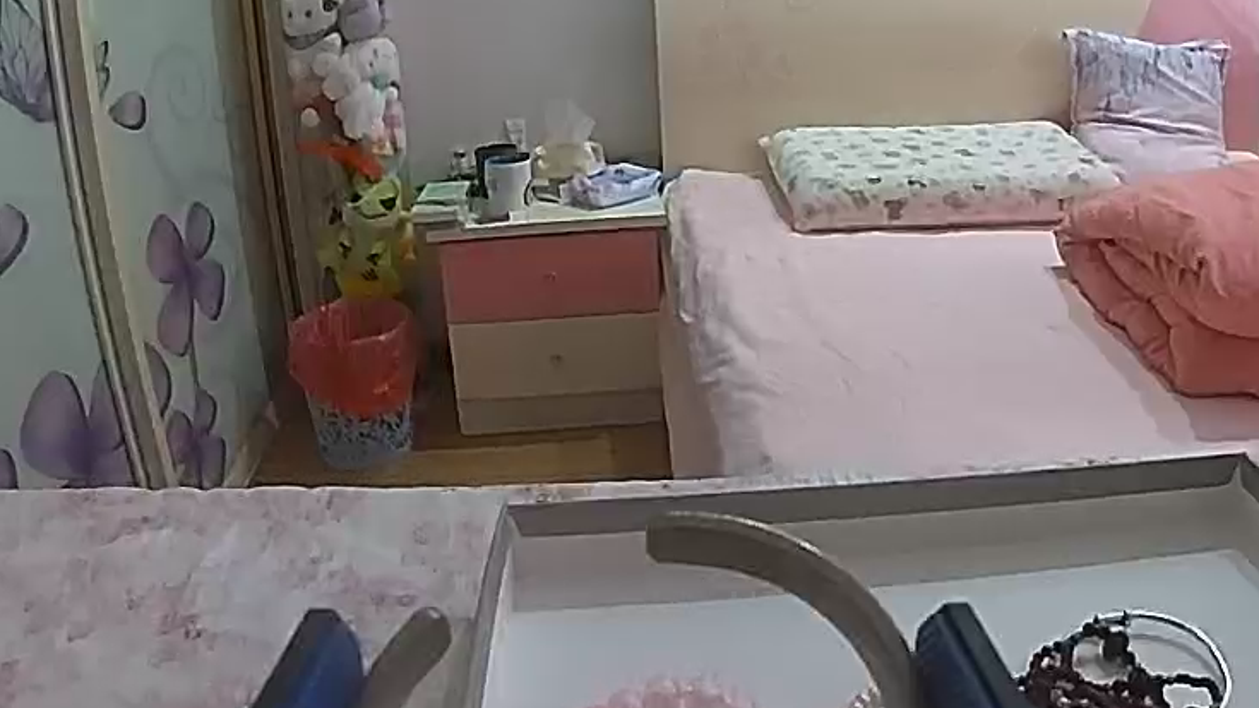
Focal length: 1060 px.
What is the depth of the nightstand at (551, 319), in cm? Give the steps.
Physical size: about 46.3 cm
Edge pixels: (545, 202), (558, 428)
Size in pixels = sqrt((558 - 545)^2 + (428 - 202)^2) = 226 px
Depth = focal length * physical size / size in pixels = 1060 * 46.3 / 226 = 217.2 cm
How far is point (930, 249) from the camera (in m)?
1.754
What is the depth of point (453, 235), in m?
2.010
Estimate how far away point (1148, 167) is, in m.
1.994
